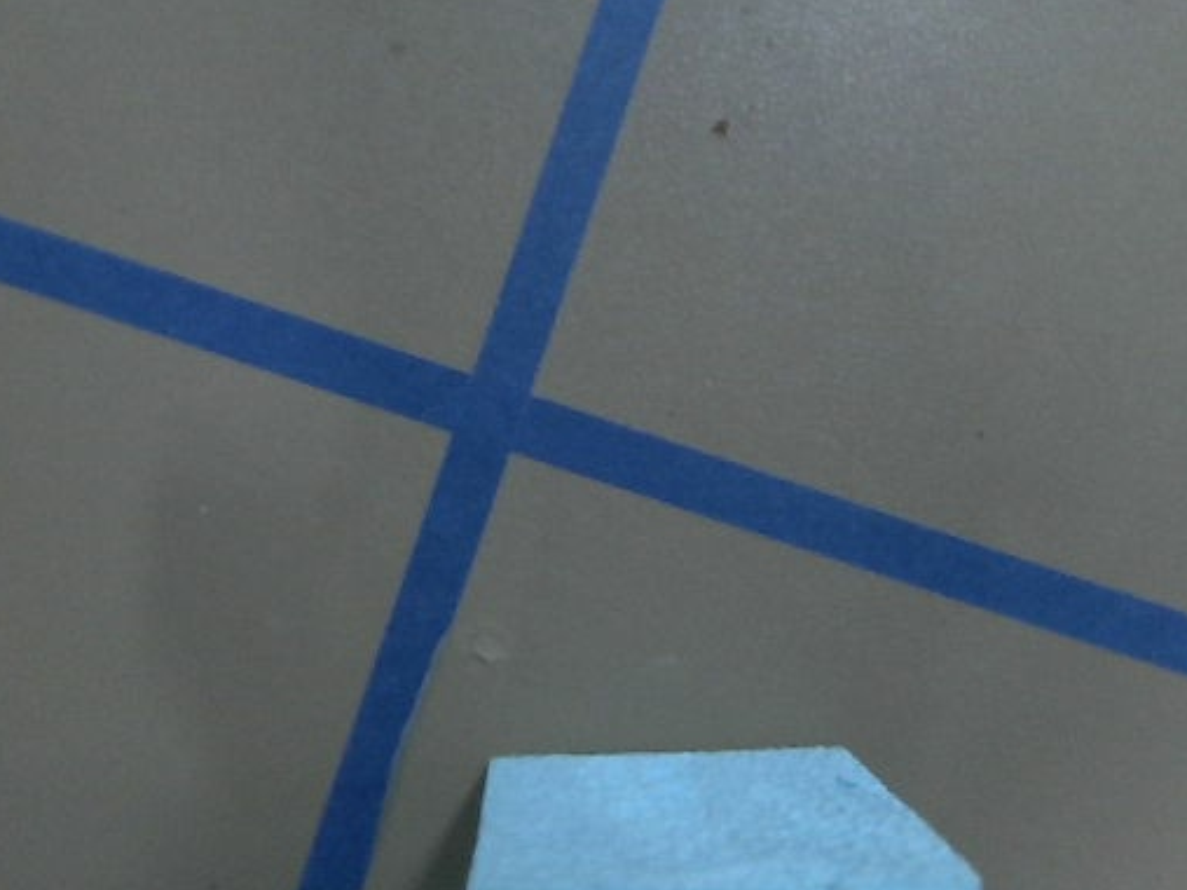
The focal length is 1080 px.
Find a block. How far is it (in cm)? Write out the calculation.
Location: (668, 867)
Endpoints: (474, 866), (968, 866)
Span in the image = 968 - 474 = 494 px
True span ≈ 5.9 cm
Depth = focal length × true span / span in the image = 1080 × 5.9 / 494 = 12.9 cm
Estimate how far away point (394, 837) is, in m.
0.176
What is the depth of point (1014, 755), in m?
0.183
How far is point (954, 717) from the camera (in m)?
0.182
